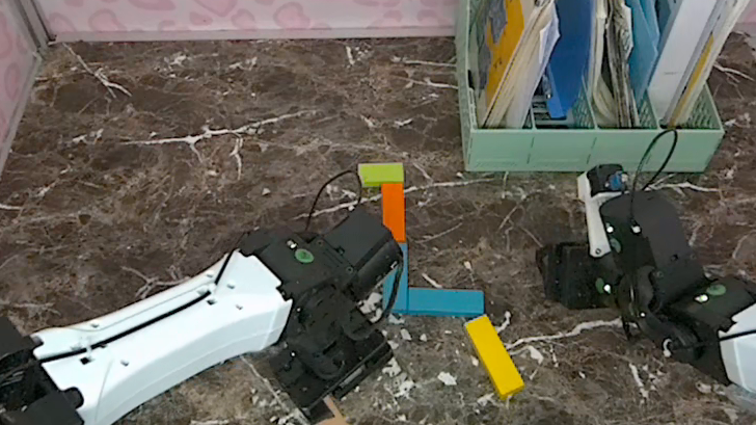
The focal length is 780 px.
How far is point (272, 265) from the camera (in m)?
0.595
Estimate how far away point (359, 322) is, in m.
0.760
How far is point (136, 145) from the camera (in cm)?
110.7
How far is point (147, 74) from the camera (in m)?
1.192
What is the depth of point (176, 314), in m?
0.521
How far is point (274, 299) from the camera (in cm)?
56.5
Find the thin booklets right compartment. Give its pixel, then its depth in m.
(709, 60), 0.992 m
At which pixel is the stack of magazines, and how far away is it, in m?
(612, 94), 1.028 m
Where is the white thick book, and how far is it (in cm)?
(701, 30), 96.7 cm
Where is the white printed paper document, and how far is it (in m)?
(514, 56), 0.978 m
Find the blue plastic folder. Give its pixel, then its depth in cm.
(566, 94), 114.4 cm
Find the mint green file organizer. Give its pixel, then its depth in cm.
(592, 31), 95.8 cm
